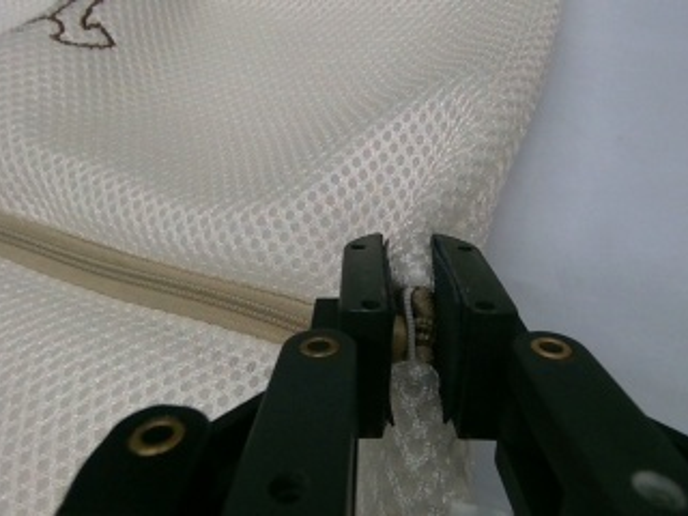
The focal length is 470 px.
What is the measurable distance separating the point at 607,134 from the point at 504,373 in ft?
0.396

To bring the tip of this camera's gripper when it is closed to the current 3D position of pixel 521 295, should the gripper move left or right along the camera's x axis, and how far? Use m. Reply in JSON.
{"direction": "right", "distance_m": 0.036}

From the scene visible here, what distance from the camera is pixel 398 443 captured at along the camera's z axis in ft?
0.287

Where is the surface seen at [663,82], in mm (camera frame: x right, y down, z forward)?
(116, -64, 163)

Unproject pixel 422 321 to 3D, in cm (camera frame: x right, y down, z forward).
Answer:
(1.6, 1.2, 9.2)

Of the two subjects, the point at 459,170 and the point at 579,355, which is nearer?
the point at 579,355

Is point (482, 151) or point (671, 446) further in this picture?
point (482, 151)

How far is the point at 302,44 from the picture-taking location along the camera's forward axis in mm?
192

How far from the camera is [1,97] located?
18.5 centimetres

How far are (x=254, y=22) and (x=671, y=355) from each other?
0.202 metres

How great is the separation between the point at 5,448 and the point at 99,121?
120mm

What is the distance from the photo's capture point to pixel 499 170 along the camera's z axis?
0.126m

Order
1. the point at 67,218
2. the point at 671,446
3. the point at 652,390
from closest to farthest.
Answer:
the point at 671,446 → the point at 652,390 → the point at 67,218

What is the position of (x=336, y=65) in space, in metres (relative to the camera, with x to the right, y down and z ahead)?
(-0.003, -0.076, 0.183)

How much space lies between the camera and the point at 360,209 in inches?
5.09

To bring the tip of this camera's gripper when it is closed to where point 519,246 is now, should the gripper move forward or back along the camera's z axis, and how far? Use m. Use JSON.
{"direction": "forward", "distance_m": 0.027}

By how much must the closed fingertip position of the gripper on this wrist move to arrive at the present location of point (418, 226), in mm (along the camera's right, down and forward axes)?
(4, -14, 1)

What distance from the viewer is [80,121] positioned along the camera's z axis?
0.179 meters

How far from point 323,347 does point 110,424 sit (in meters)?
0.063

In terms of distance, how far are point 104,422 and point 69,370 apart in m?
0.021

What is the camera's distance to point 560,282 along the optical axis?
0.433 feet

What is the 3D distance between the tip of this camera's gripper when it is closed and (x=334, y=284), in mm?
17

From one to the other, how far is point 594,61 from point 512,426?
0.522ft

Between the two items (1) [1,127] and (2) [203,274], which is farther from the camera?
(1) [1,127]

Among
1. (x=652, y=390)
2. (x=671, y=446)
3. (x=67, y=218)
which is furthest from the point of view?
(x=67, y=218)

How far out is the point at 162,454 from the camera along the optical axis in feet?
0.184

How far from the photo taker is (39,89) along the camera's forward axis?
187 millimetres
